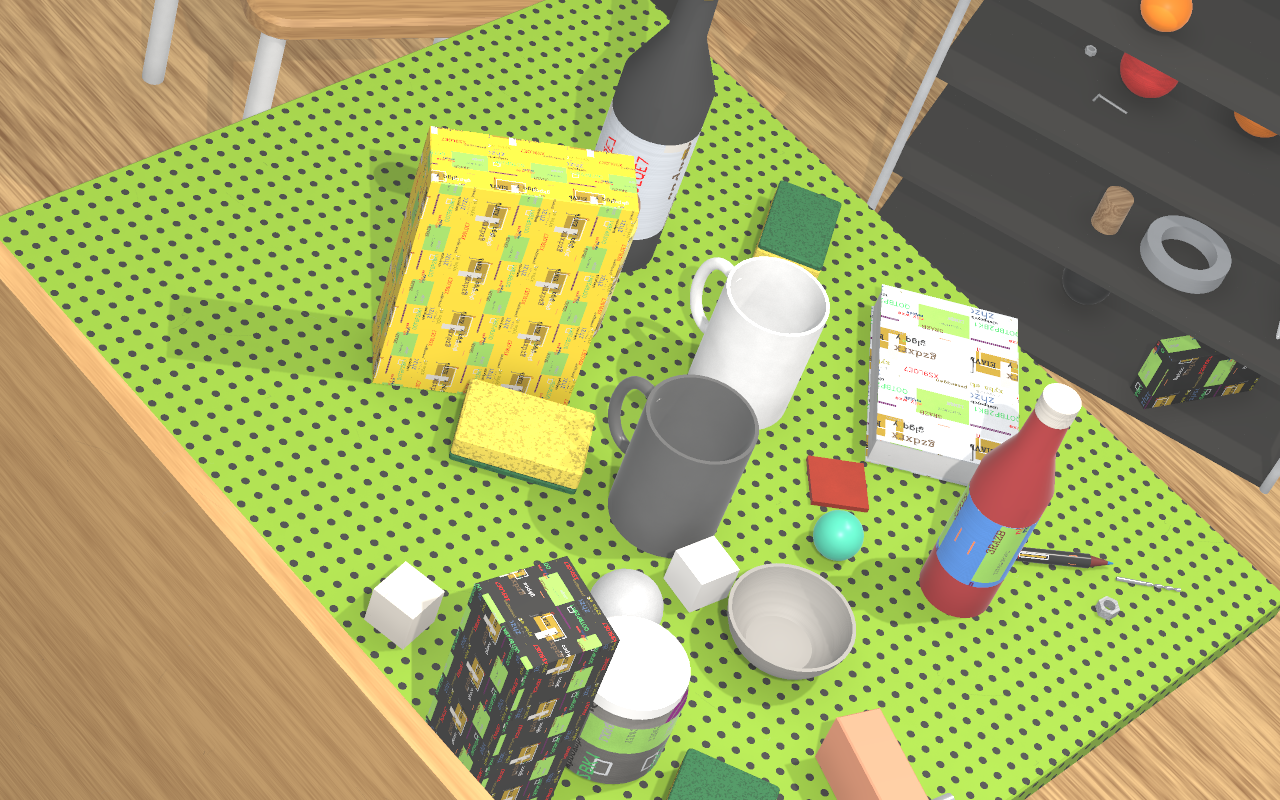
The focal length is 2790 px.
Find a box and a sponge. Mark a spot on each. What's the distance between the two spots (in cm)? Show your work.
Box: at (502, 264), depth ≈ 209.4 cm
Sponge: at (798, 227), depth ≈ 239.4 cm
Gap in the image plane ≈ 24.4 cm
Depth gap = 239.4 − 209.4 = 30.0 cm
Total distance = √(gap in the image plane² + depth gap²) = √(24.4² + 30.0²) = 38.7 cm
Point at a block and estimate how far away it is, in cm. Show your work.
Location: (404, 605)
Opposite edges: (382, 632), (425, 577)
Apparent span = √((425 − 382)² + (632 − 577)²) = 70 px
True span ≈ 5.1 cm
Distance from the camera = focal length × true span ÷ apparent span = 2790 × 5.1 ÷ 70 = 203.3 cm
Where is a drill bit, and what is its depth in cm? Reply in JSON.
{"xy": [1146, 583], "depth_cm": 226.0}
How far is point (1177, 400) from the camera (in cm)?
362.8
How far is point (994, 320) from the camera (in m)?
2.38
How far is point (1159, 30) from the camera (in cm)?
329.9
